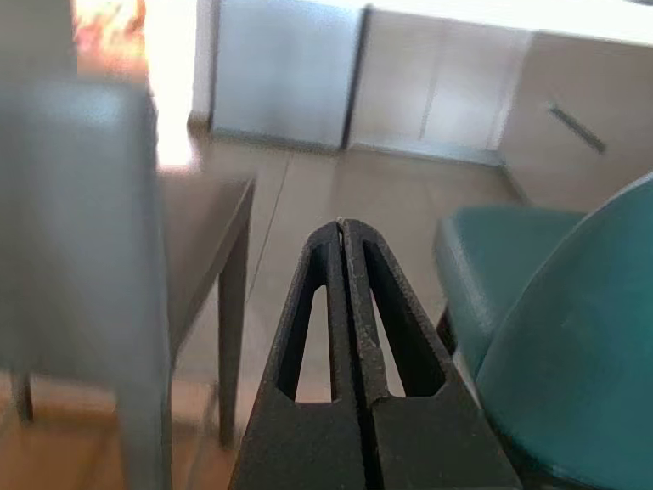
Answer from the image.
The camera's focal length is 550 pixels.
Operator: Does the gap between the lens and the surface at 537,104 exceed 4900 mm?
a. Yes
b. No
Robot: b.
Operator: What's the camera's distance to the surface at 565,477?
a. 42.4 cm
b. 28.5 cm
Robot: a.
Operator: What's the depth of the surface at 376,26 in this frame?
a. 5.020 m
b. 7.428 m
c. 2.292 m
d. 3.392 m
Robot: c.
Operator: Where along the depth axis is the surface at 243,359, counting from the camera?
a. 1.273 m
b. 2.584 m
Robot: a.
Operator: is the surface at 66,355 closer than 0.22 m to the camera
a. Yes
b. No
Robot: b.
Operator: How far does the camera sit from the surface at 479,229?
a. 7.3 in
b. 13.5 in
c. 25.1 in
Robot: c.
